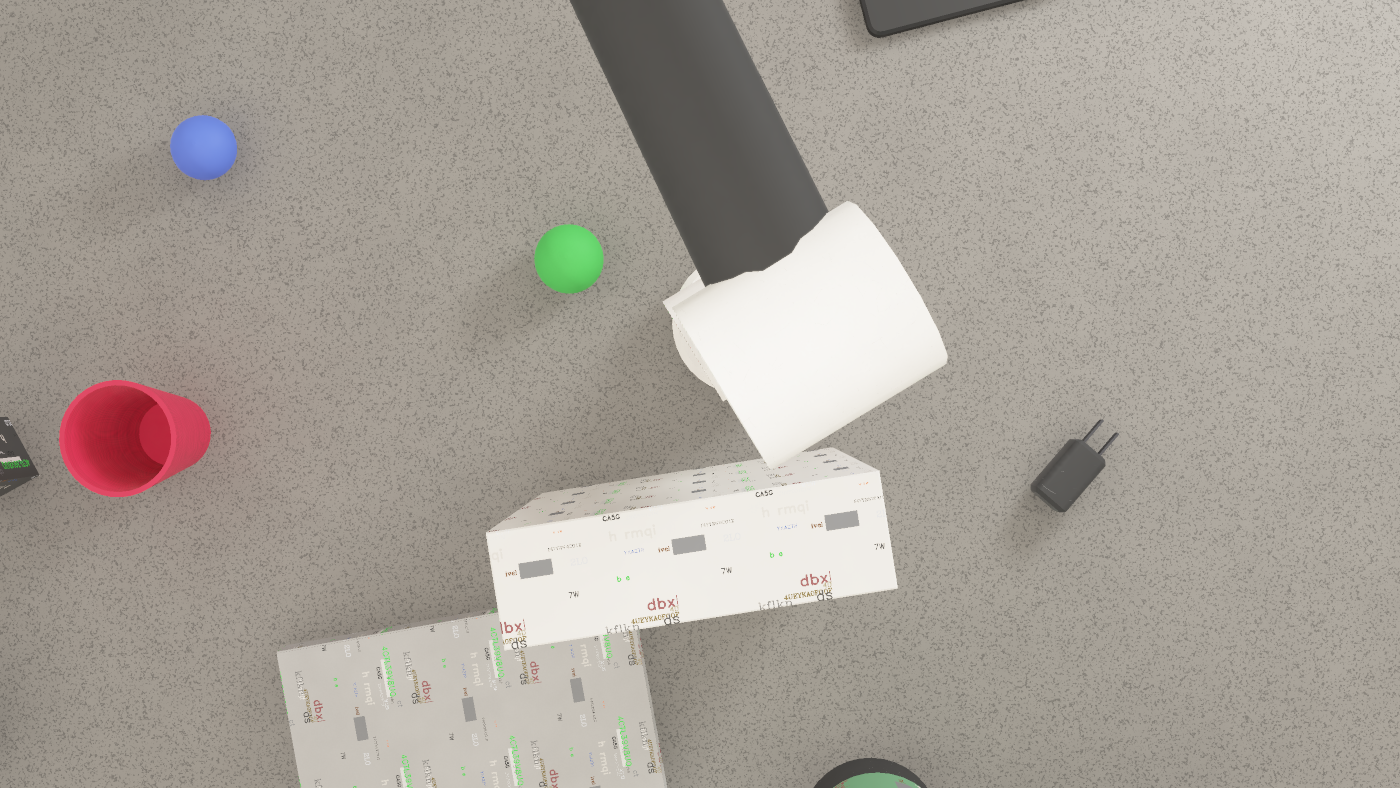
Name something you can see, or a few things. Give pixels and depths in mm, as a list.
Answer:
- ball [203, 147]: 1000 mm

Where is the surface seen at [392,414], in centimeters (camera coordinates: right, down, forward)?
(-19.5, 1.3, 104.1)

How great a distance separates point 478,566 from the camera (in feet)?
3.416

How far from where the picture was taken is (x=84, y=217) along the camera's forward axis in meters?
1.040

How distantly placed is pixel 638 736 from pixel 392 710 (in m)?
0.153

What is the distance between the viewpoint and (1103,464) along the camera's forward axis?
101.6 cm

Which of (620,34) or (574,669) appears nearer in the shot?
(620,34)

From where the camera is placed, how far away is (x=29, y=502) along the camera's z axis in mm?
1041

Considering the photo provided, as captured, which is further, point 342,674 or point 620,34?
point 342,674

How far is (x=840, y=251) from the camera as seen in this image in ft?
1.809

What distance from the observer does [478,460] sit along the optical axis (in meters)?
1.041

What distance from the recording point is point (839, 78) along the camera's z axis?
103.9 centimetres

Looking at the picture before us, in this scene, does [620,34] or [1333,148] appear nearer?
[620,34]

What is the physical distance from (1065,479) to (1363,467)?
196 millimetres

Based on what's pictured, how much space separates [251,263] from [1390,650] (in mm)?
762

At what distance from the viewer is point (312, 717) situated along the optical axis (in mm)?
1015

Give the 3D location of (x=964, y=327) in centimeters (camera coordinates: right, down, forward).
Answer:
(16.7, -4.2, 104.0)

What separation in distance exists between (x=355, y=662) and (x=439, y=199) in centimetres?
29.4
